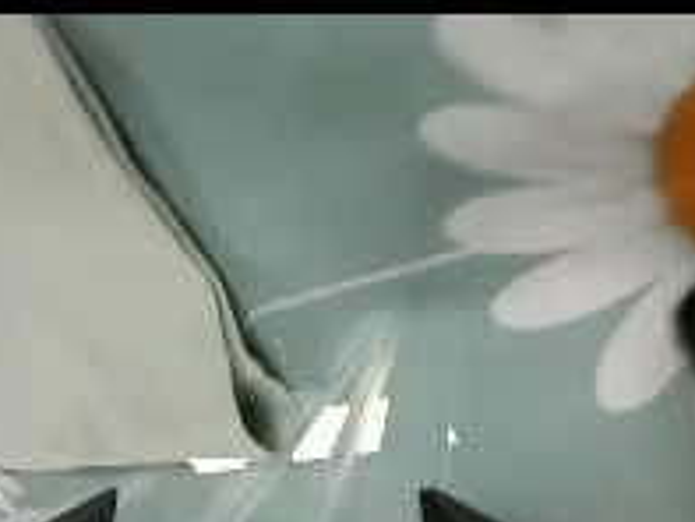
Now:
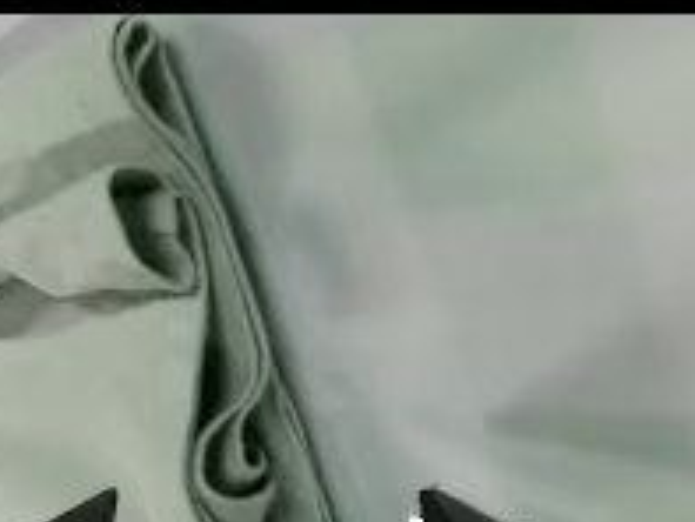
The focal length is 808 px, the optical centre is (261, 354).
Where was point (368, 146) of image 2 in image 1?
out of view
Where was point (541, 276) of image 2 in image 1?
out of view
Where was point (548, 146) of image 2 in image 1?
out of view
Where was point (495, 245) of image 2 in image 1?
out of view
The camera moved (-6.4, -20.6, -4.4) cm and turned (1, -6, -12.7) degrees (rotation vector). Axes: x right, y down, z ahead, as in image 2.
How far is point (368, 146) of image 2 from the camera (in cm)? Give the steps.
Match in image 1: out of view, so can't triangulate
Depth ≈ 16.7 cm
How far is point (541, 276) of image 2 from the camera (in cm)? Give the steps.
Match in image 1: out of view, so can't triangulate
Depth ≈ 15.5 cm
